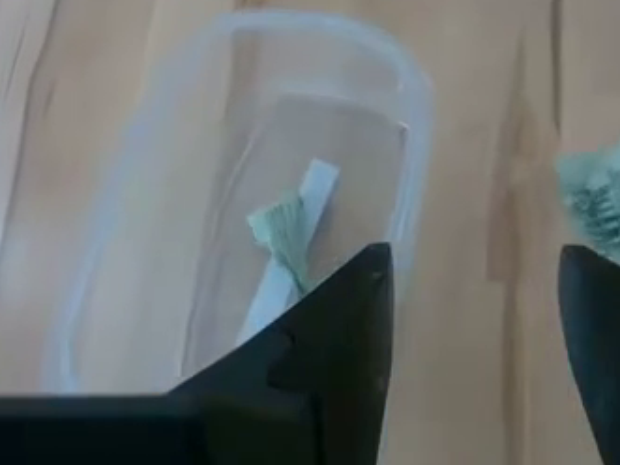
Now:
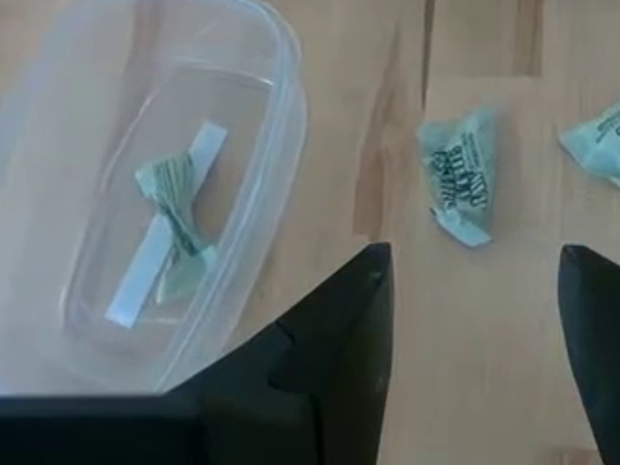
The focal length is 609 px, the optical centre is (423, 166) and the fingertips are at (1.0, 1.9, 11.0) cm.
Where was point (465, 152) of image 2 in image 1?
[614, 193]
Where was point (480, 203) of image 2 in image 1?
out of view
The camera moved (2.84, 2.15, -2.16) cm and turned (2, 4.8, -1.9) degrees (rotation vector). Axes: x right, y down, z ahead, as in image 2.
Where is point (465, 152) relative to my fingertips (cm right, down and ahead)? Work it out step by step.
In image 1: (614, 193)
Lens distortion: small
With the camera's turn undone = (614, 193) rotated by (-2, -4.8, 1.9) degrees = (558, 219)
Shift in x = 558 - 465 = 93 px
Pixels from centre = 558 - 423 = 135 px
Depth = (focal length * move right - pixels from centre * move ahead) / shift = (609 * 2.84 - 135 * (-2.16)) / 93 = (1729.56 - (-291.6)) / 93 = 2021.16 / 93 = 21.7 cm
Right of the camera = (x - centre x) * depth / focal length = (465 - 423) * 21.7 / 609 = 1.5 cm
Down from the camera = (y - centre y) * depth / focal length = (152 - 166) * 21.7 / 609 = -0.5 cm
Offset = (right, down, depth) - fingertips = (1.5, -0.5, 21.7) - (1.0, 1.9, 11.0) = (0.5, -2.4, 10.7) cm
Between the fingers? no
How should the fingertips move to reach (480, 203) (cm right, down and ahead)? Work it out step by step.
In image 1: out of view, so can't triangulate
Depth by eye ≈ 20.8 cm
Right of the camera = (x - centre x) * depth / focal length = (480 - 423) * 20.8 / 609 = 1.9 cm
Down from the camera = (y - centre y) * depth / focal length = (203 - 166) * 20.8 / 609 = 1.3 cm
Offset = (right, down, depth) - fingertips = (1.9, 1.3, 20.8) - (1.0, 1.9, 11.0) = (0.9, -0.6, 9.8) cm
Between the fingers? no
